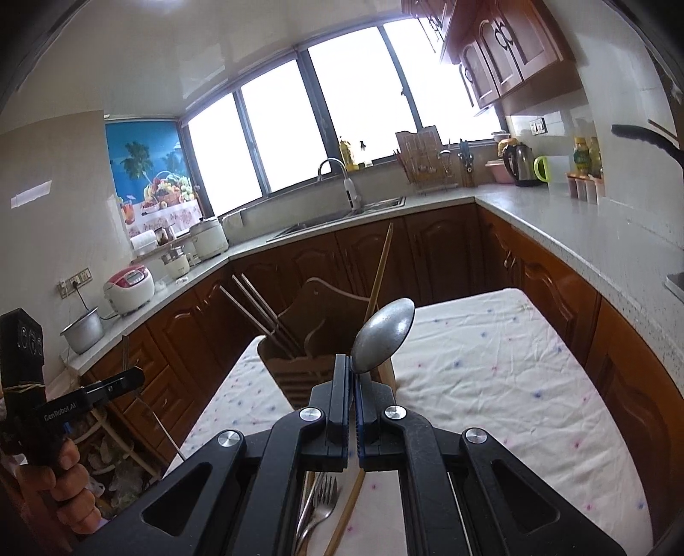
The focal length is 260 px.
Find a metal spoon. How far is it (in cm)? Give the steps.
Position in the image: (385, 336)
Endpoints: (352, 367), (412, 302)
Size in pixels = sqrt((412 - 352)^2 + (367 - 302)^2) = 88 px
Real size: about 3.6 cm
Depth = focal length * real size / size in pixels = 260 * 3.6 / 88 = 10.6 cm
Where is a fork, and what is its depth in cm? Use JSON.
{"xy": [321, 505], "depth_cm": 21.9}
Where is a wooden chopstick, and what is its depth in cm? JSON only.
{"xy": [346, 513], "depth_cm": 20.3}
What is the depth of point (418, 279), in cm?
131.6
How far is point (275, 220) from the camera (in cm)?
195.1
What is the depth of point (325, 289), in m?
0.33
